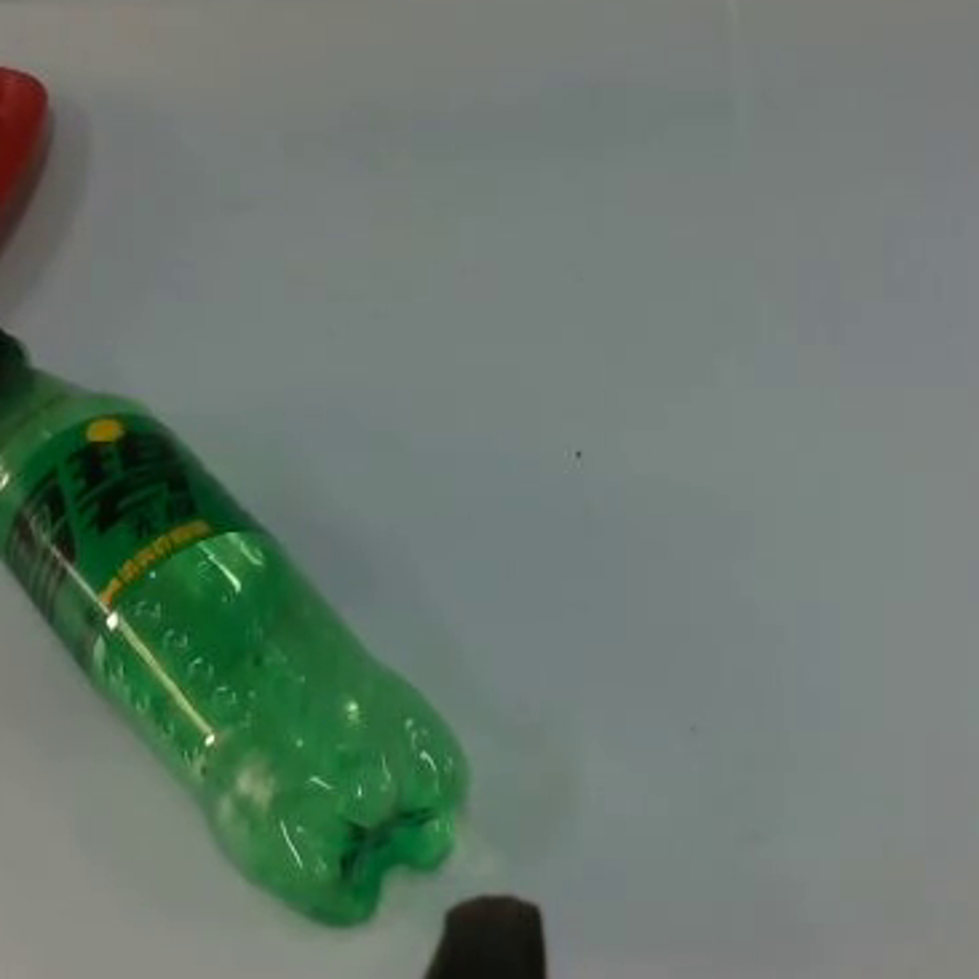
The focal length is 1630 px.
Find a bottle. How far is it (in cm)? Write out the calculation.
Position in the image: (327, 777)
Opposite edges: (95, 684), (261, 529)
Size in pixels = √((261 − 95)² + (684 − 529)²) = 227 px
Physical size ≈ 6.2 cm
Depth = focal length × physical size / size in pixels = 1630 × 6.2 / 227 = 44.5 cm
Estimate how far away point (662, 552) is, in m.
0.503
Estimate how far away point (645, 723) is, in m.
0.464
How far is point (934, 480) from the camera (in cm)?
51.7
